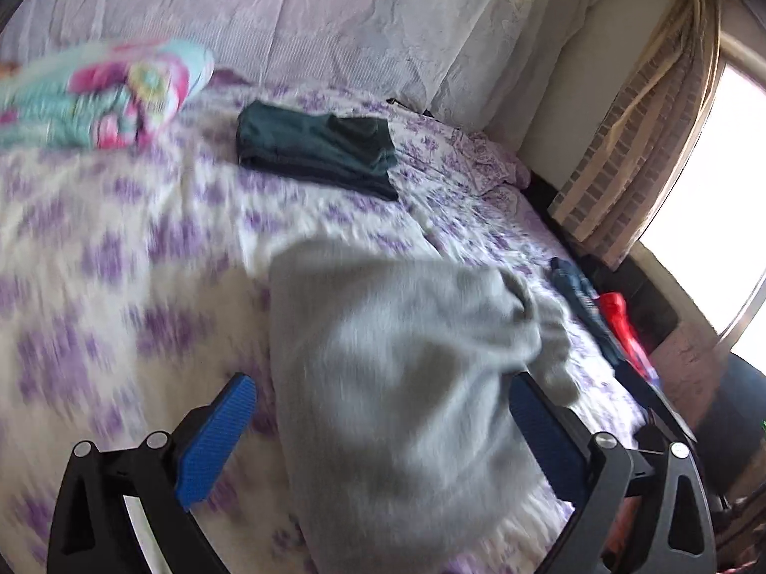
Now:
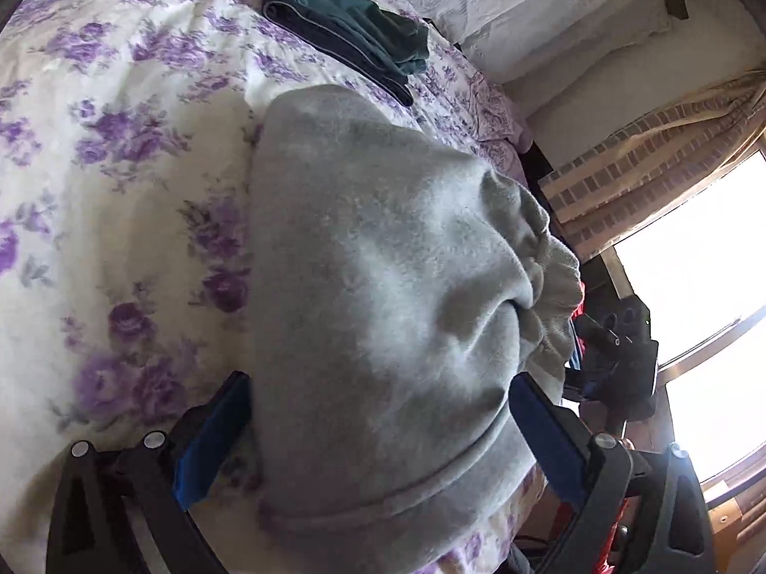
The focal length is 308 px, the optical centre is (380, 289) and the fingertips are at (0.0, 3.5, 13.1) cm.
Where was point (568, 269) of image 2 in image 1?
[555, 321]
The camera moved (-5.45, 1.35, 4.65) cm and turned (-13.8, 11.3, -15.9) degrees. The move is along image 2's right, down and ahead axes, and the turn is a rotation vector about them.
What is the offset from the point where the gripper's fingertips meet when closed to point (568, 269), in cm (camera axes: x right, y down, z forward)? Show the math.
Same point in image 1: (555, 321)
Lens distortion: too large to triangulate
Estimated depth ≈ 19.4 cm
Right of the camera ≈ 13.7 cm
Down from the camera ≈ -1.5 cm
Offset = (right, down, depth) - fingertips = (13.7, -1.5, 19.4) - (0.0, 3.5, 13.1) = (13.7, -5.0, 6.3) cm
If I closed now, would that point be between the fingertips? no
